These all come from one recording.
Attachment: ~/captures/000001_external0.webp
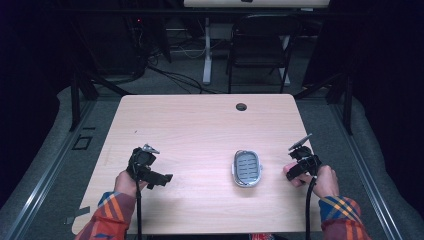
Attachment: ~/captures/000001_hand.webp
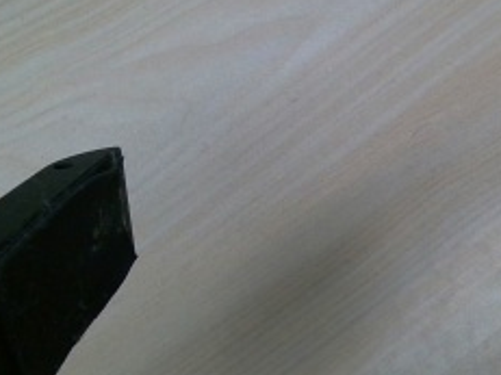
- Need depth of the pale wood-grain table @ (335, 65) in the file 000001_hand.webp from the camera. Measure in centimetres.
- Approx. 17.4cm
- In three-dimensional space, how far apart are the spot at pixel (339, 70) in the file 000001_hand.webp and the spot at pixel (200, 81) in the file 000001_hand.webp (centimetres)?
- Approx. 5.2cm
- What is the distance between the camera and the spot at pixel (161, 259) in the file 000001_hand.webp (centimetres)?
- Approx. 16.6cm
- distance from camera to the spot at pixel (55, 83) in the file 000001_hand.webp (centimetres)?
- Approx. 18.1cm
